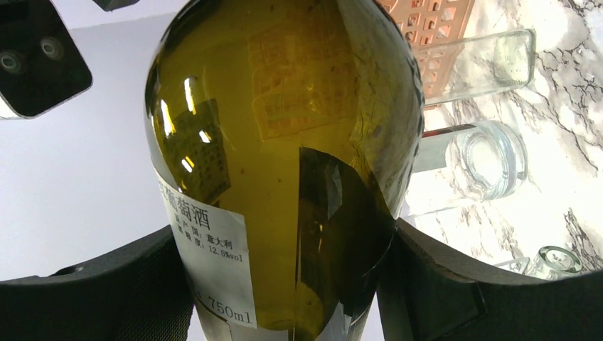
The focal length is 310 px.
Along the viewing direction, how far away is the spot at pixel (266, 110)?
2.4 inches
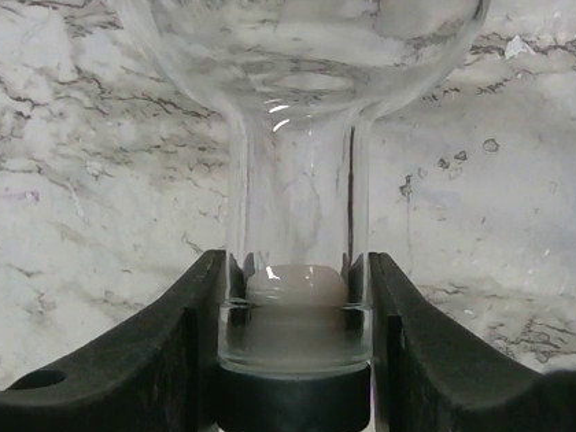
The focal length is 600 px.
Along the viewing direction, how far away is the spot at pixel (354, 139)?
5.7 inches
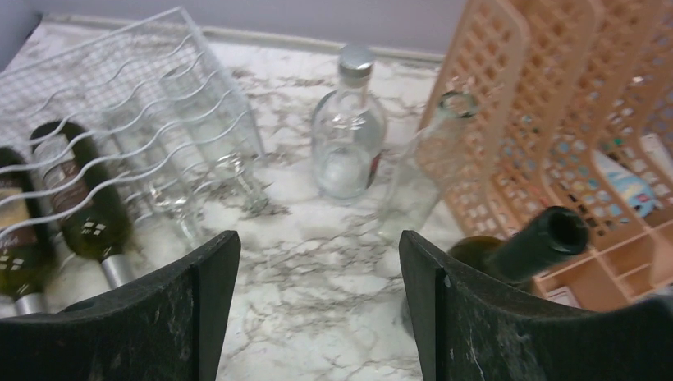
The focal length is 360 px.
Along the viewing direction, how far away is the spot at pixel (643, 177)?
19.0 inches
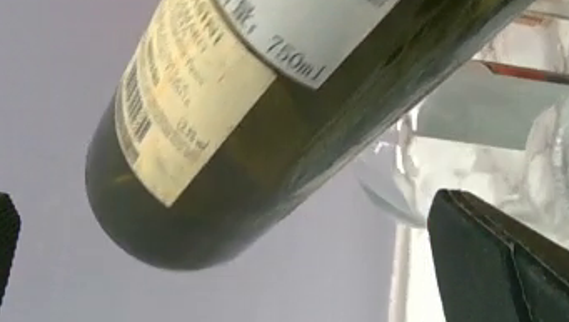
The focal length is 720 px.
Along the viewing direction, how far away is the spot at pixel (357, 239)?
27.2 inches
